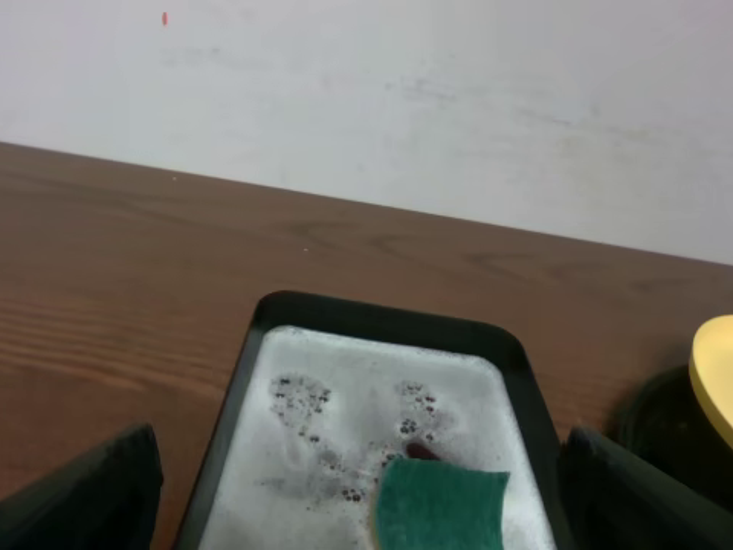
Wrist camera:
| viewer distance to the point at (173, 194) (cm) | 51.6 |
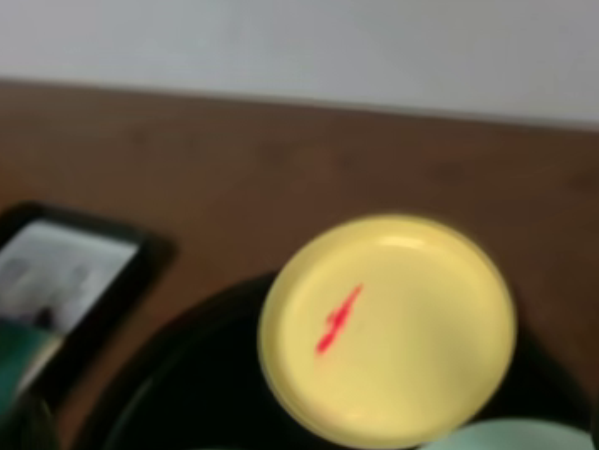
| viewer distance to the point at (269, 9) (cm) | 58.8 |
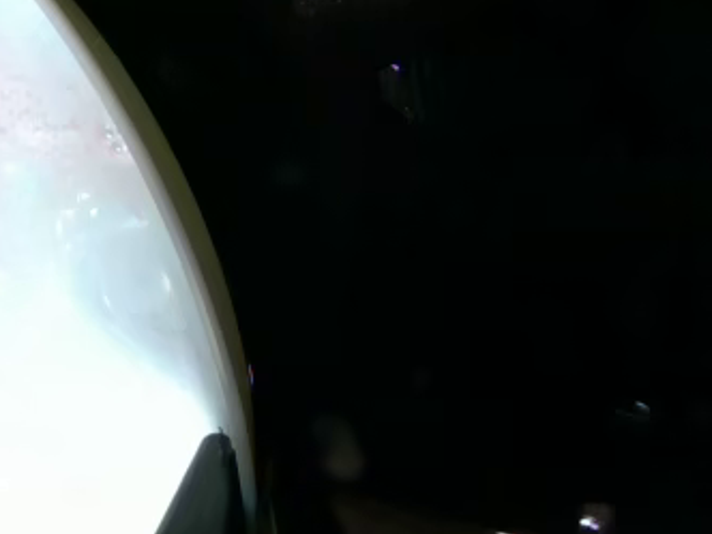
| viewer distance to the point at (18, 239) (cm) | 9.8 |
